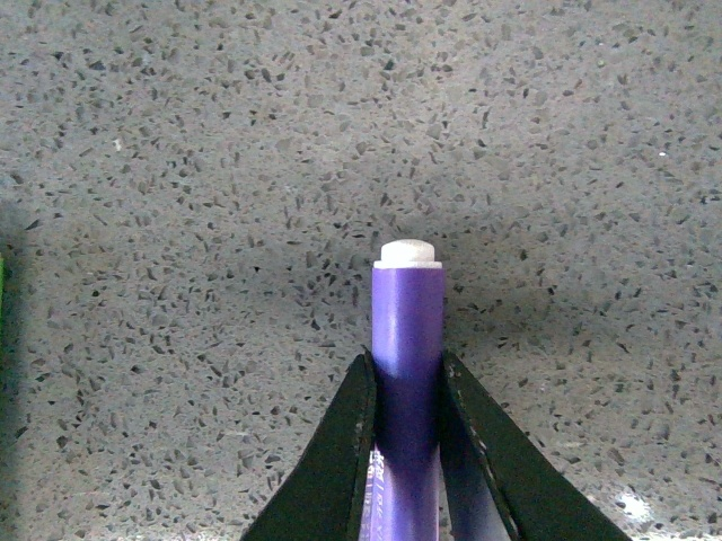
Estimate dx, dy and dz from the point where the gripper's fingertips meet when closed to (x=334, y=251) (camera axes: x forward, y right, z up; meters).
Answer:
(0.007, -0.015, 0.027)

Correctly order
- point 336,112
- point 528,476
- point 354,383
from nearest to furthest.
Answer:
point 528,476, point 354,383, point 336,112

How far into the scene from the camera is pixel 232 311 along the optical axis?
0.360 feet

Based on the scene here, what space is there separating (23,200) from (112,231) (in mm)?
25

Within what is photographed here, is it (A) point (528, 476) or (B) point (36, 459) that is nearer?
(A) point (528, 476)

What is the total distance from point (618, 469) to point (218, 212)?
11.5 cm

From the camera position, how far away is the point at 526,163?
0.107 m

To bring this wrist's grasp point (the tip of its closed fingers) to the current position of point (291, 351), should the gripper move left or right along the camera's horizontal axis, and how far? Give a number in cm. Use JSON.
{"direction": "left", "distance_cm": 2.6}

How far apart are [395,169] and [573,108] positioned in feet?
0.148

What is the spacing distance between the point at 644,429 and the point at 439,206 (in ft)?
0.237

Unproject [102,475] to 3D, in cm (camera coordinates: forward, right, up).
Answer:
(11.1, -6.4, -4.9)

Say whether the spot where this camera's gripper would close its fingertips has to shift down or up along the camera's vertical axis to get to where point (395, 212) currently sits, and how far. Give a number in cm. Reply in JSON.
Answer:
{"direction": "up", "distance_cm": 3.7}

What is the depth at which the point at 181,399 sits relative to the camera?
0.361 feet

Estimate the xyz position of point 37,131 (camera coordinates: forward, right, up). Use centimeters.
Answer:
(11.2, -8.1, 3.7)

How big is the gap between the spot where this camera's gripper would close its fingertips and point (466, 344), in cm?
1.8

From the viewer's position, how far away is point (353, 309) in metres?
0.108

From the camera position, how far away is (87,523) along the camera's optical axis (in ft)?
0.364

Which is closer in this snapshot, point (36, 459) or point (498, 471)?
point (498, 471)

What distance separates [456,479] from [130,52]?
122mm

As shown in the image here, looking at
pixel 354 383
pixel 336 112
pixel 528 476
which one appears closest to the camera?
pixel 528 476

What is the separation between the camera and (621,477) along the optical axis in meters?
0.107

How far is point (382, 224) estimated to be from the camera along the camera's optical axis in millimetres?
108

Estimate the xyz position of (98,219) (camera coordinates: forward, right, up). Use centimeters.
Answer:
(11.1, -6.5, 1.4)

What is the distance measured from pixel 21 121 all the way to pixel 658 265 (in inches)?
6.33

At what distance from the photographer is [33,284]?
11.2 cm

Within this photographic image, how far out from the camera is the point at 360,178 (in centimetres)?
10.8
